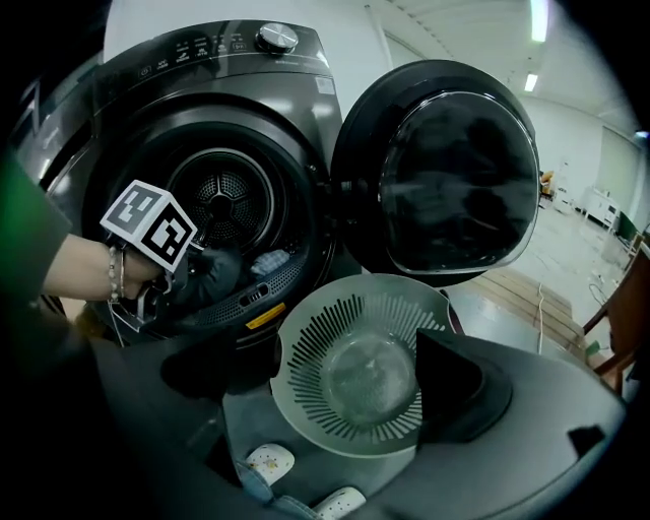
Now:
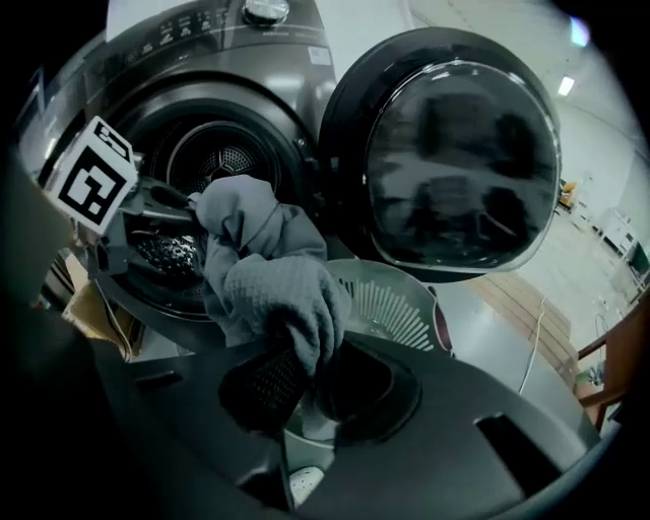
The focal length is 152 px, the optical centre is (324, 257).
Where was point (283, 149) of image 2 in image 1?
[297, 174]
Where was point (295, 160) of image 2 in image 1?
[307, 185]
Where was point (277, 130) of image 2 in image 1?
[290, 156]
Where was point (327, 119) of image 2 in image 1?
[339, 148]
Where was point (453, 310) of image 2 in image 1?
[460, 309]
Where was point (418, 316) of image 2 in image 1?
[433, 319]
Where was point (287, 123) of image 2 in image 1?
[298, 149]
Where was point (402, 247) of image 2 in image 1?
[412, 257]
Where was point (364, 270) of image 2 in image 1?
[375, 284]
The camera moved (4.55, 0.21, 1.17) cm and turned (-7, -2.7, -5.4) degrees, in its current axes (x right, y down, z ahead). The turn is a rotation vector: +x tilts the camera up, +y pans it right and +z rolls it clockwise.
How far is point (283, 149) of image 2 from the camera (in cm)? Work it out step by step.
Same point in image 1: (297, 174)
Lens distortion: too large to triangulate
Depth by eye ≈ 21.9 cm
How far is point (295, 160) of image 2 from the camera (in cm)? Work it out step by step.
Same point in image 1: (307, 185)
Lens distortion: too large to triangulate
Depth by eye ≈ 23.8 cm
